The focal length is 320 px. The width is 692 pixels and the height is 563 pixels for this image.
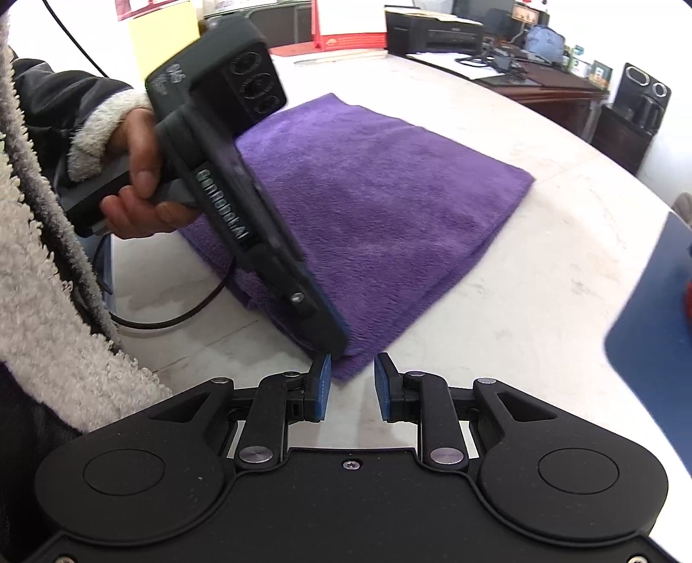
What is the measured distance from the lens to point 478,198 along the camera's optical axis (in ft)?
0.907

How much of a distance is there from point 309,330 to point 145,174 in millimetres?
114

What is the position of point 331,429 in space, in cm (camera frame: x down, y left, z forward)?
(7.7, 1.0, 15.9)

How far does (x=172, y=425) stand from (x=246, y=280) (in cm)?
16.3

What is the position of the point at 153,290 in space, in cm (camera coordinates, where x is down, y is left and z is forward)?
(0.5, 15.3, 21.7)

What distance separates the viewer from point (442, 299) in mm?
212

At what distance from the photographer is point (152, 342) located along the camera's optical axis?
18.9 cm

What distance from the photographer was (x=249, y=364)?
0.597ft

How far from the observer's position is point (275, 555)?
31mm

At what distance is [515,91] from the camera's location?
2.245ft

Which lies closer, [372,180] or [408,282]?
[408,282]

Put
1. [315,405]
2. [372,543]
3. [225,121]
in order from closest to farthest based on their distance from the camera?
[372,543]
[315,405]
[225,121]

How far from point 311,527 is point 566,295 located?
24.8cm

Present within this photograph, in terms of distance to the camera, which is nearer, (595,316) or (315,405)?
(315,405)

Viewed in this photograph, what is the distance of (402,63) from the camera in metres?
0.644

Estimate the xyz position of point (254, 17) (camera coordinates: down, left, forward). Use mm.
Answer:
(-667, 243, 576)

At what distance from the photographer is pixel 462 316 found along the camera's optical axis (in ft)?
0.667

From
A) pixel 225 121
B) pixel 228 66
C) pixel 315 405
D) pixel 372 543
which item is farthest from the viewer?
pixel 225 121

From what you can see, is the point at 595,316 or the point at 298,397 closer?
the point at 298,397

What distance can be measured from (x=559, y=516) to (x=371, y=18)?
0.864 metres

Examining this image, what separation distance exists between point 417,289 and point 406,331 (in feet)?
0.107

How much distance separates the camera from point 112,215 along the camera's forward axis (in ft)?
0.469

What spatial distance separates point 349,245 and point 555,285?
0.545 feet
